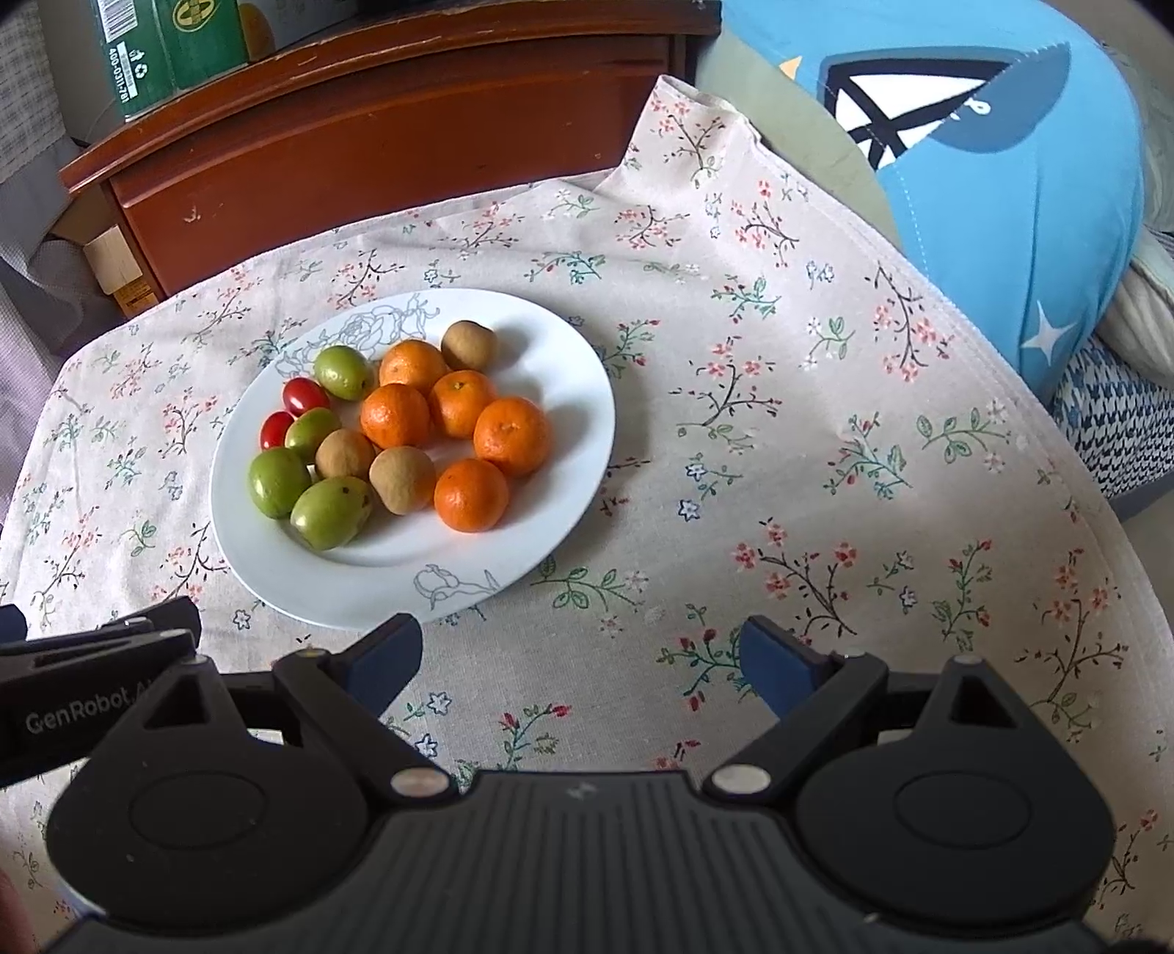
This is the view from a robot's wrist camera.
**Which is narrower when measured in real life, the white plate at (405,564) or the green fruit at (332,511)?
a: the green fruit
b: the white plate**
a

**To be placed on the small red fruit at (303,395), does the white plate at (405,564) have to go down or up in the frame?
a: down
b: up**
b

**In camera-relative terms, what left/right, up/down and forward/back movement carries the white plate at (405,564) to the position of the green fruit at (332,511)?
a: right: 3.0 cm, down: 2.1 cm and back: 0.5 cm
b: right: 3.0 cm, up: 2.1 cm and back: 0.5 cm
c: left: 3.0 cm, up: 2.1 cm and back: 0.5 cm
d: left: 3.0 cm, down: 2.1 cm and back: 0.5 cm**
c

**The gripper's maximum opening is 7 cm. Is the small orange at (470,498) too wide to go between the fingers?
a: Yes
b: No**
b

